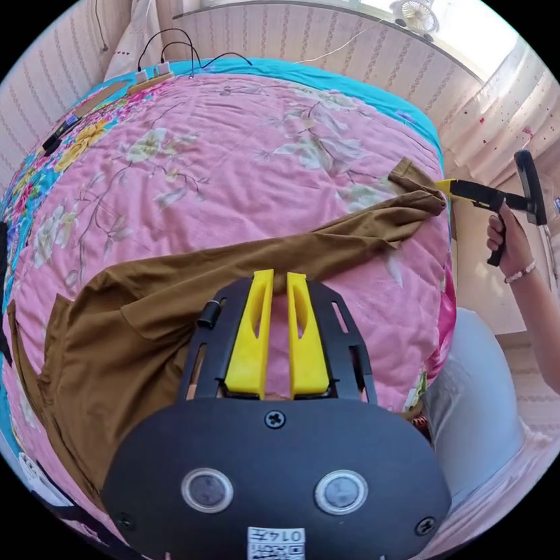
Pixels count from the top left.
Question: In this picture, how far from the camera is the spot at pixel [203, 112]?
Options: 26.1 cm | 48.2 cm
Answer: 26.1 cm

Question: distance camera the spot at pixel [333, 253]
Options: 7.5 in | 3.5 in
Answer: 7.5 in

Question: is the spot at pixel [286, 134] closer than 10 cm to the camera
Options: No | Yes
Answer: No

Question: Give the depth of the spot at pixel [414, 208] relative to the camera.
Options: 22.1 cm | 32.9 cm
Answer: 22.1 cm

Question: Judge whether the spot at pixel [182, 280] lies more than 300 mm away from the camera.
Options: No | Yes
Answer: No

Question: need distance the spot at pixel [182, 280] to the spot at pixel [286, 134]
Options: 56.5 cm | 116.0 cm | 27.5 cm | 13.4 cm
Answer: 27.5 cm

